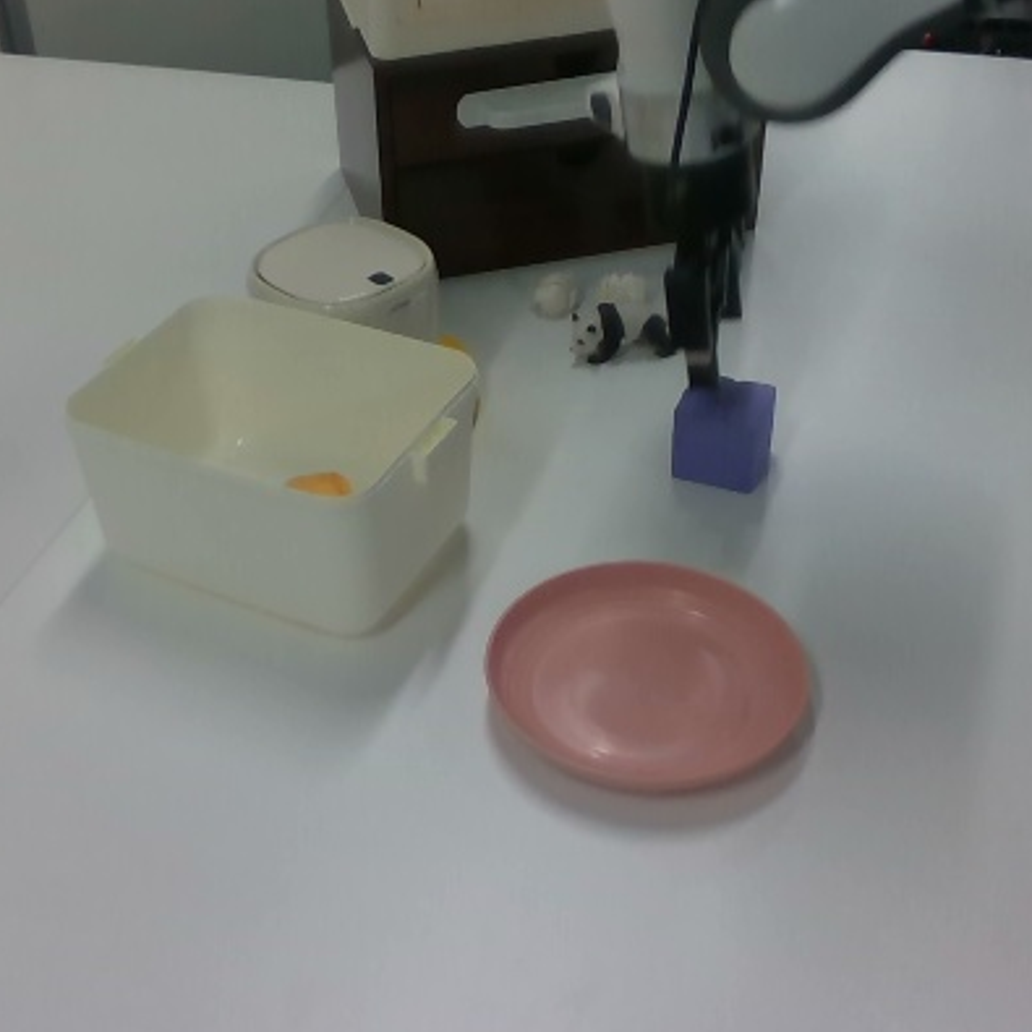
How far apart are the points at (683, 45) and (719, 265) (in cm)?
16.3
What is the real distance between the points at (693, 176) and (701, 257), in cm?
5.9
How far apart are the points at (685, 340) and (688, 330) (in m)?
0.008
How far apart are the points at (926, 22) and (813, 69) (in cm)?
6.2
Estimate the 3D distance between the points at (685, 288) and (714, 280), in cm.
4.8
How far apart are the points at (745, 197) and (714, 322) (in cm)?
8.6
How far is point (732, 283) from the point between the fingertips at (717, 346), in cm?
5.2
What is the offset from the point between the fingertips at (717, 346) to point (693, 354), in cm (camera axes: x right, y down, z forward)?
-2.8, 0.9, -5.6
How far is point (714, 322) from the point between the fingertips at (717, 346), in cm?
7.3
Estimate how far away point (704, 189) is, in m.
1.04
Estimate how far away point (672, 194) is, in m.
1.05
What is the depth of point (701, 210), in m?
1.05
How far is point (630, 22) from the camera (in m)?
0.99
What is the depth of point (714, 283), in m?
1.10
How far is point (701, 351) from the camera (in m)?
1.10
